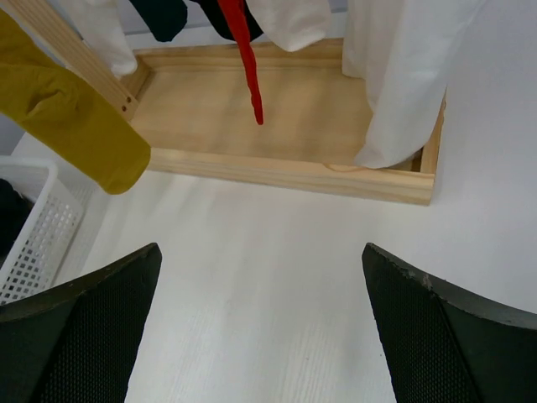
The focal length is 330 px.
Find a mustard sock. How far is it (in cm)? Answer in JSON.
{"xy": [54, 105], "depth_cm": 28.9}
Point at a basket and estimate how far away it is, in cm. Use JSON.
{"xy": [32, 262], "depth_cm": 47.3}
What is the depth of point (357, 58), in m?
0.451
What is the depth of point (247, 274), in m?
0.430
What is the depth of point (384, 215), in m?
0.408
